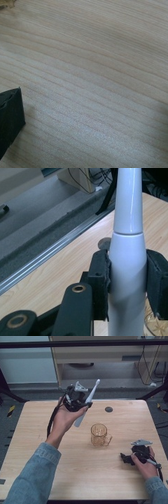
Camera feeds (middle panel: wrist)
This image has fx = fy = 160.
Q1. Which one's nearer, the spot at (62, 239) or the spot at (155, 262)?
A1. spot at (155, 262)

Q2. Which one's nearer, the spot at (45, 172) or the spot at (128, 240)?
A2. spot at (128, 240)

Q3. Which one's nearer, the toothbrush located at (128, 265) or the spot at (3, 202)?
A3. toothbrush located at (128, 265)

Q4. Which one's nearer, the spot at (122, 304) or the spot at (69, 302)?
A4. spot at (69, 302)

